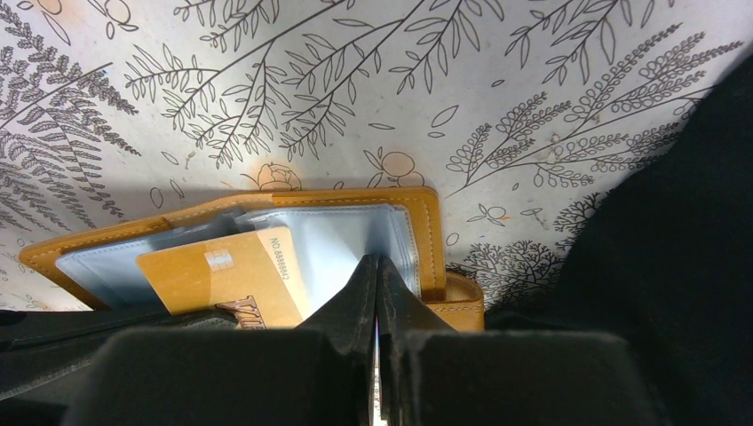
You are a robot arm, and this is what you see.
Prompt: In the horizontal range covered by the gold credit card at [213, 280] and the dark mass at [675, 222], is the gold credit card at [213, 280] at the left or right end?
A) left B) right
Response: A

Prompt: Which way should a wrist camera swing, left or right, to re-center its view from the gold credit card at [213, 280] to the dark mass at [675, 222]?
A) right B) left
Response: A

